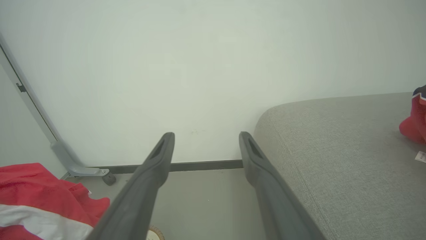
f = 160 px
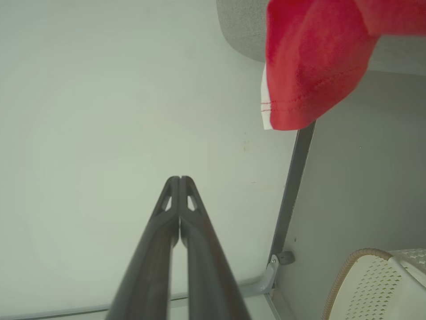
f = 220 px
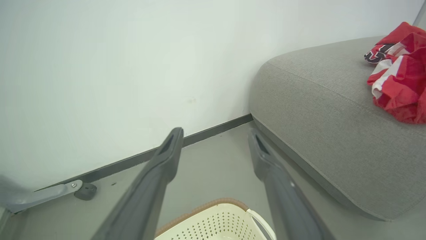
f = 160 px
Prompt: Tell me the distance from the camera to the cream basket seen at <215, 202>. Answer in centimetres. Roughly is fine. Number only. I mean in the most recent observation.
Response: 38

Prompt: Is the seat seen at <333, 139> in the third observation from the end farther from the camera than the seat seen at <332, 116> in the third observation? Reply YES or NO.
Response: NO.

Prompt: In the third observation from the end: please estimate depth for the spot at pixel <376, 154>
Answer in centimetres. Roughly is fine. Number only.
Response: 26

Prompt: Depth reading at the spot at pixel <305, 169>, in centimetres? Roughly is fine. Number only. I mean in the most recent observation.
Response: 52

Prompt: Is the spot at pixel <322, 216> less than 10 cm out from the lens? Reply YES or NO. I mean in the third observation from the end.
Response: NO.

